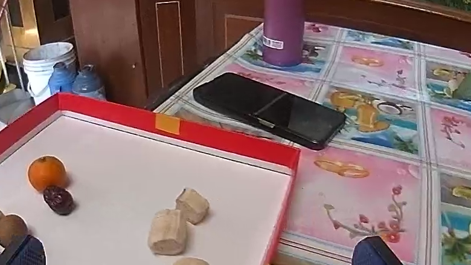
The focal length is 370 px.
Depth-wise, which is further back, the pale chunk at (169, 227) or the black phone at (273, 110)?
The black phone is further.
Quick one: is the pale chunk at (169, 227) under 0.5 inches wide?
No.
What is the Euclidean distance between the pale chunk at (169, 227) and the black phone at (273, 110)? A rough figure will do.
Close to 21 centimetres.
